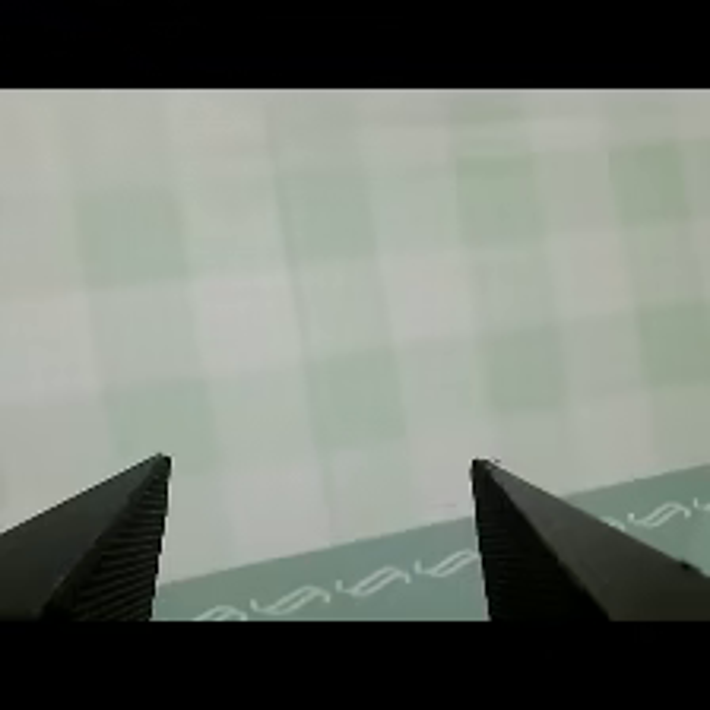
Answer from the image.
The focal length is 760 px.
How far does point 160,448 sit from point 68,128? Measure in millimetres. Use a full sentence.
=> The straight-line distance between point 68,128 and point 160,448 is 127 millimetres.
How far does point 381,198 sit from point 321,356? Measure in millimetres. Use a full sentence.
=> The straight-line distance between point 321,356 and point 381,198 is 72 millimetres.
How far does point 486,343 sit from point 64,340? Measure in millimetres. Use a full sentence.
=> The straight-line distance between point 64,340 and point 486,343 is 175 millimetres.
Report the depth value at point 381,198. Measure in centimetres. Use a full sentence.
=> Point 381,198 has a depth from the camera of 32.2 centimetres.
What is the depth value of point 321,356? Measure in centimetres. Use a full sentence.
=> The depth of point 321,356 is 31.3 centimetres.
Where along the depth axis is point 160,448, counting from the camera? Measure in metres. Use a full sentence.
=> Seen from the camera, point 160,448 lies at a depth of 0.295 metres.
